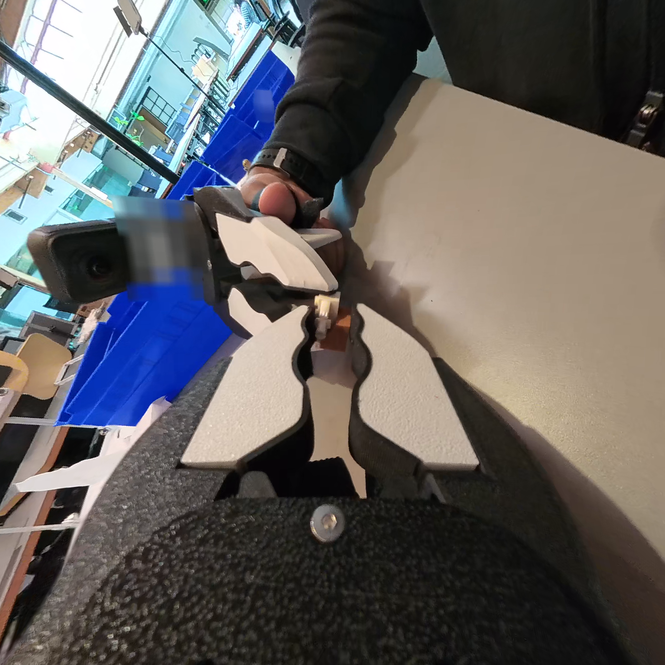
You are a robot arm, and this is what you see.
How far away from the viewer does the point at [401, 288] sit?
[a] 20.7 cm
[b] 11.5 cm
a
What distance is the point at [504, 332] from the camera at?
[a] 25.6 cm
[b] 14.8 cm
b
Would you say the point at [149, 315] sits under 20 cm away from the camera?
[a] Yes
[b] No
b
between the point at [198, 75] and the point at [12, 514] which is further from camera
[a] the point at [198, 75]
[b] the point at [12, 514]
a
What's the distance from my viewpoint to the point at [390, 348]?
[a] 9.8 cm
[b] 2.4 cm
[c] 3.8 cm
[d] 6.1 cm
a
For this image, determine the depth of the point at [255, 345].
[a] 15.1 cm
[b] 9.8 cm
b
